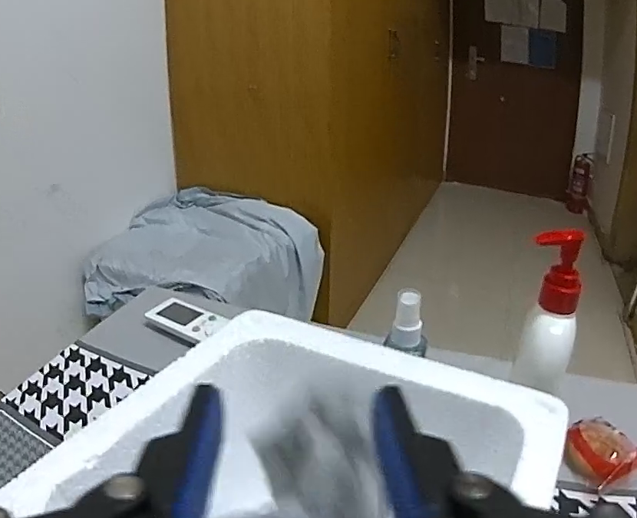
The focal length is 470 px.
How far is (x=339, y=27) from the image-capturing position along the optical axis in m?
1.28

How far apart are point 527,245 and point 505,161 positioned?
3.781 ft

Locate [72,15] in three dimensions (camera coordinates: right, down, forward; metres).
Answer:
(-0.667, -0.681, 1.043)

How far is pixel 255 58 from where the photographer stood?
1342 mm

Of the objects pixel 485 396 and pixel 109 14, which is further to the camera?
pixel 109 14

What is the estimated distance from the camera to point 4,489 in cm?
13.3

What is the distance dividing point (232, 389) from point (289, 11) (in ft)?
4.21

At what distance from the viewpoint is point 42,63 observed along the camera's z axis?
1001mm

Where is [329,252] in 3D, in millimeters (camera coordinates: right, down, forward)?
(36, -22, 1539)

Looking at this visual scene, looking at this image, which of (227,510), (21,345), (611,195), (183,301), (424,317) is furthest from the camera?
(611,195)

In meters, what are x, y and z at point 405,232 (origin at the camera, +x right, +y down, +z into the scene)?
(0.500, -0.151, 2.672)

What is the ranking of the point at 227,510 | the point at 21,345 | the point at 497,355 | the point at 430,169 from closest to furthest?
the point at 227,510, the point at 21,345, the point at 497,355, the point at 430,169

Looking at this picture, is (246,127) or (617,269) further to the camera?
(617,269)

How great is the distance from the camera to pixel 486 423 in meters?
0.19

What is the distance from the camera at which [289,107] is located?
4.483 ft

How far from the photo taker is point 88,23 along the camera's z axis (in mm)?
1105

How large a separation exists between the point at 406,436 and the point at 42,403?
1.412 feet

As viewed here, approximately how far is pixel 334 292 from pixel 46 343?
3.155 feet

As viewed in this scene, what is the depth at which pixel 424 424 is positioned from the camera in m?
0.20

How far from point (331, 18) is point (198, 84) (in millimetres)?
508

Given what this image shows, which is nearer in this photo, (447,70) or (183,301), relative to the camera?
(183,301)

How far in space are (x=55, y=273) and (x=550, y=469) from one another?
1.33 meters

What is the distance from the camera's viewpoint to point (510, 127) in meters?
3.42
